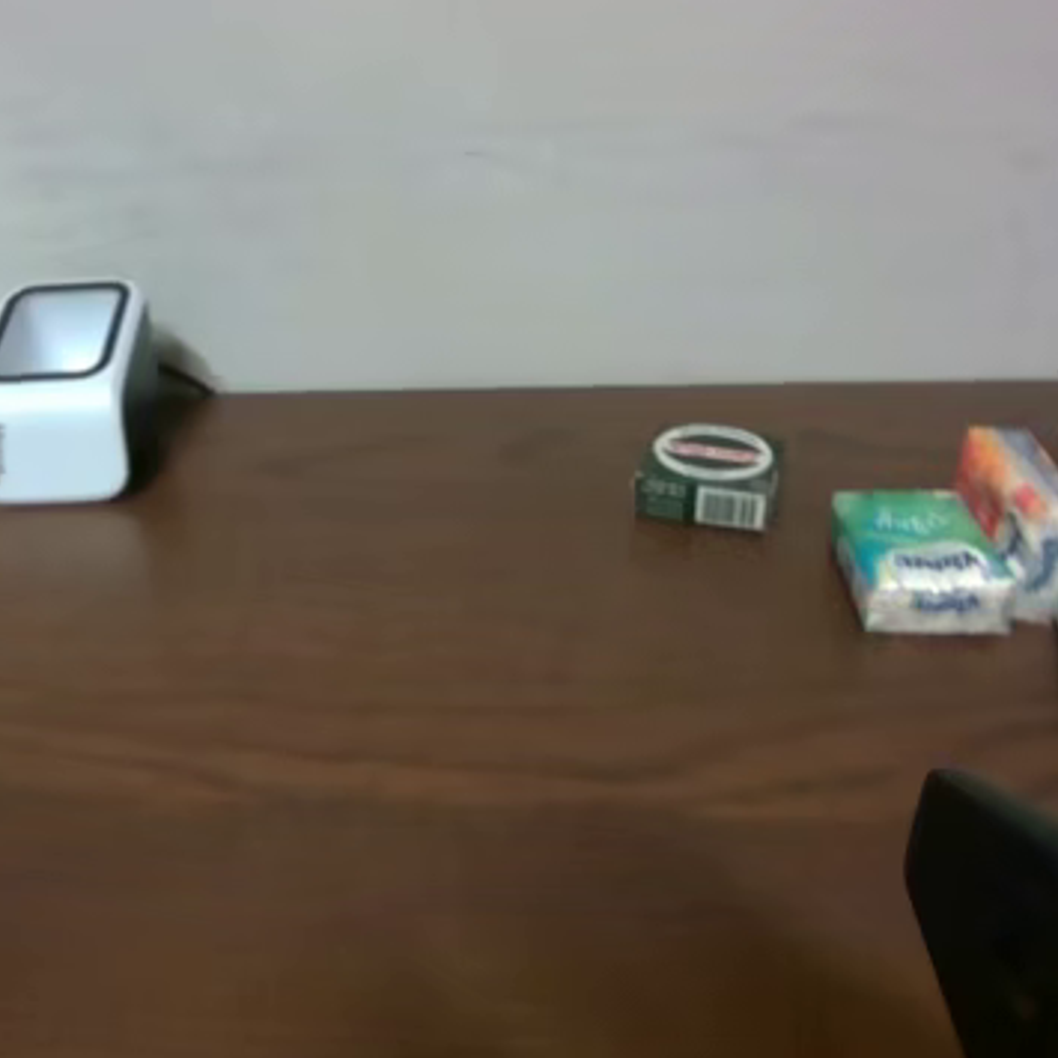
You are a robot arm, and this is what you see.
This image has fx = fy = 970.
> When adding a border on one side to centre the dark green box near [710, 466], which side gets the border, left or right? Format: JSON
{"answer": "right"}
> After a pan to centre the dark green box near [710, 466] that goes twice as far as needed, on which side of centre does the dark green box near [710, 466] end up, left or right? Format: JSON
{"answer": "left"}
